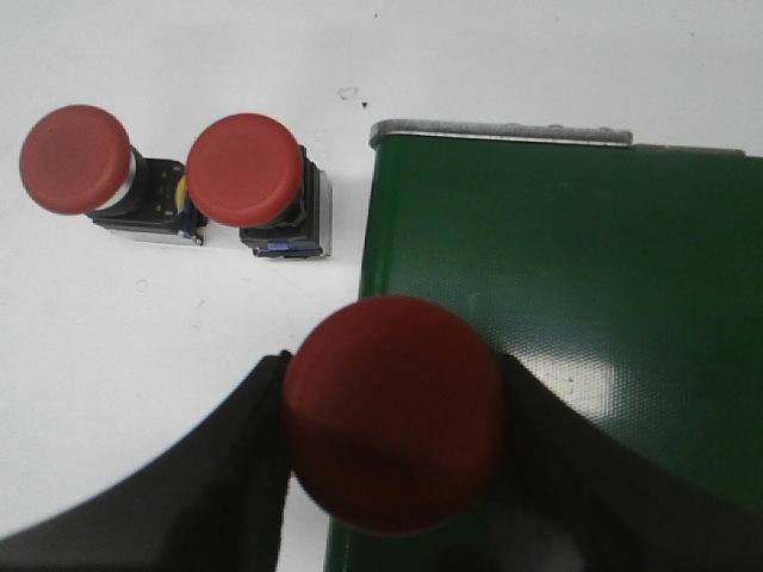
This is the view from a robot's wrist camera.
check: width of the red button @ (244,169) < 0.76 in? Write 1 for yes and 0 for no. 0
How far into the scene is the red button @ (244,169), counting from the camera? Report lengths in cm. Estimated at 18.6 cm.
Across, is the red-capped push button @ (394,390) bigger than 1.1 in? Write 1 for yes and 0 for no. 1
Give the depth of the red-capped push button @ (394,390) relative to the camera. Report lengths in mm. 101 mm or so.
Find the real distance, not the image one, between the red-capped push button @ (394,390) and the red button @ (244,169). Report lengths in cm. Roughly 11.0 cm.
